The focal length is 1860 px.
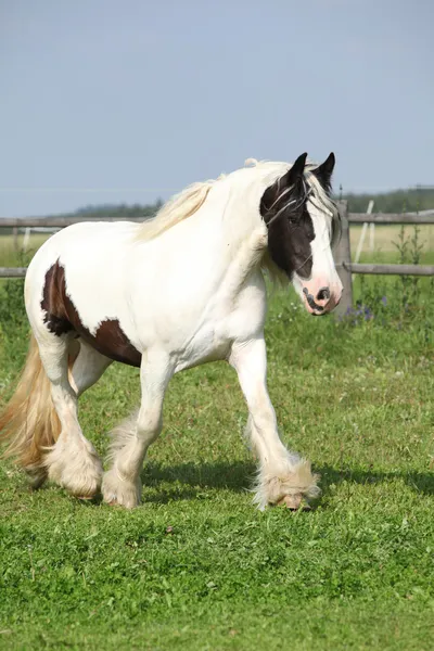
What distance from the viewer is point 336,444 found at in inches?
588

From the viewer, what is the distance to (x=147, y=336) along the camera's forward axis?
11270 millimetres

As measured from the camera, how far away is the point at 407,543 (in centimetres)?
1002

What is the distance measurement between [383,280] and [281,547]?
15.9m

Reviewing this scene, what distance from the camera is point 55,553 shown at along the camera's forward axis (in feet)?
32.5

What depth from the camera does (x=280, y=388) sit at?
1842 cm

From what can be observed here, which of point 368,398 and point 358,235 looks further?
point 358,235

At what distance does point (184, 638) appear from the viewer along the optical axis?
7963 millimetres

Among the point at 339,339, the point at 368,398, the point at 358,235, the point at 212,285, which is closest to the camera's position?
the point at 212,285

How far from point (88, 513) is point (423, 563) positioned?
293 centimetres

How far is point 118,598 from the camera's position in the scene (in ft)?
29.6

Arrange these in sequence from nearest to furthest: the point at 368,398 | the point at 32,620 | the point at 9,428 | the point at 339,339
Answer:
1. the point at 32,620
2. the point at 9,428
3. the point at 368,398
4. the point at 339,339

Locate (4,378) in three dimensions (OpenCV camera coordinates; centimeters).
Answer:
(-229, 57, 2014)

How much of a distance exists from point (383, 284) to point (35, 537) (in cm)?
1466

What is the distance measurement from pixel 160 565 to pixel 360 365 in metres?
11.2

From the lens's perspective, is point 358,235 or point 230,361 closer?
point 230,361

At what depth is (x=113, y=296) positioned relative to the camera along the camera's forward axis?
1182 centimetres

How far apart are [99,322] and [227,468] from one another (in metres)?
2.33

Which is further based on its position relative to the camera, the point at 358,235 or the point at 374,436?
the point at 358,235

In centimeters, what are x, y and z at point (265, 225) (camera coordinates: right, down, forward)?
(28, -57, 1066)

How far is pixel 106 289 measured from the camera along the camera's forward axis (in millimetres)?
11908

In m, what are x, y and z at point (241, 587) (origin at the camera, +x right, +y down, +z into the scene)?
(0.12, 1.30, 9.24)

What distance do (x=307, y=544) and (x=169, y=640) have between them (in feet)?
7.13
